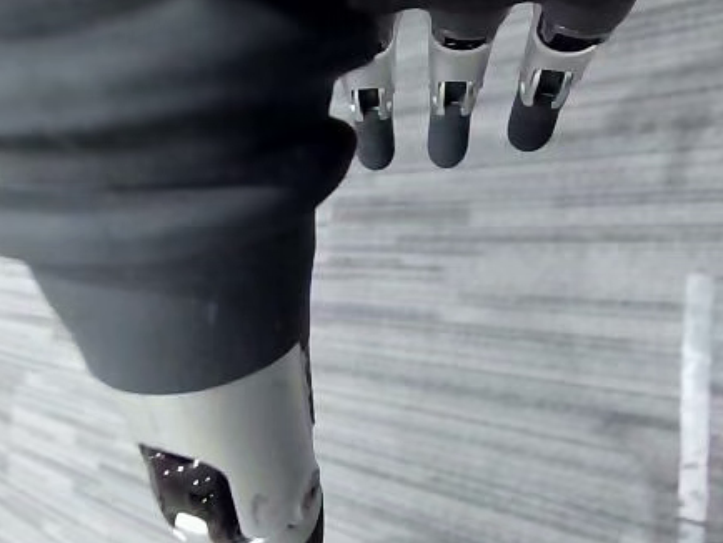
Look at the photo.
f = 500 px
Operator: Need the closer of pixel (170, 145) and pixel (290, 538) to the camera.
[a] pixel (290, 538) [b] pixel (170, 145)
Robot: b
Operator: Depth estimate for pixel (159, 367), please.
[a] 6 cm [b] 13 cm [c] 9 cm
Robot: a
Operator: Report the depth value at pixel (440, 423).
[a] 67 cm [b] 40 cm [c] 186 cm [d] 111 cm
Robot: a
Operator: Not the pixel distance, the real one: how far is pixel (159, 367) from pixel (290, 538)? Roughly is fine.
Robot: 3 cm.
Operator: what's the real distance pixel (533, 207) to pixel (517, 347)
[a] 18 cm [b] 35 cm [c] 9 cm [d] 67 cm
Robot: a
